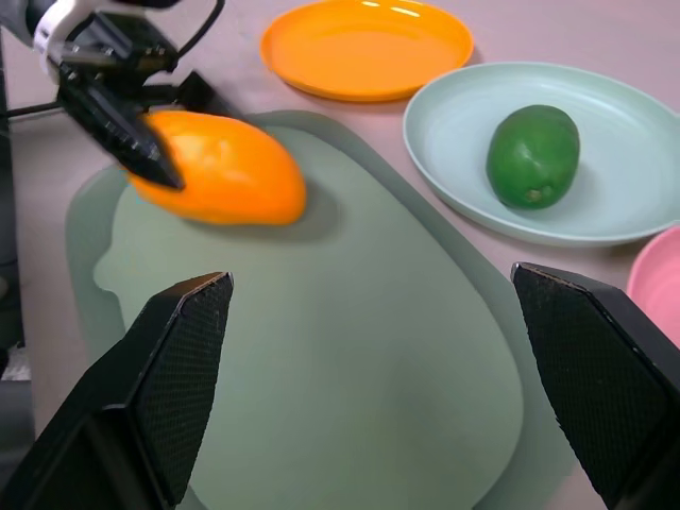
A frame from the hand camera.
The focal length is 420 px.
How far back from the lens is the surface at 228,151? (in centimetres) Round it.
about 23 centimetres
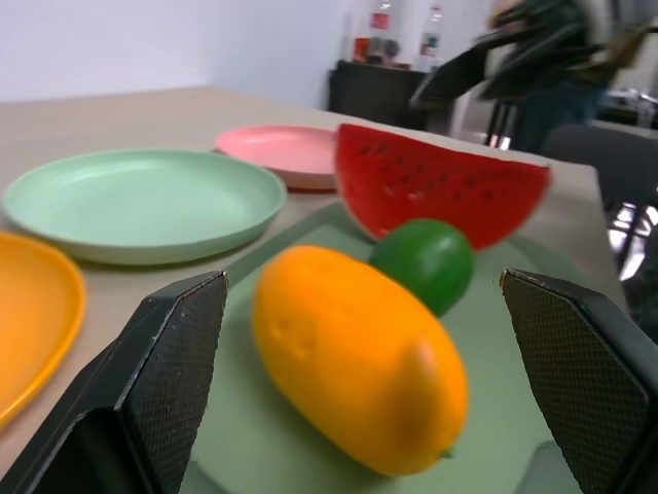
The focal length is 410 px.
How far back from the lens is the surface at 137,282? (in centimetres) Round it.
about 23 centimetres
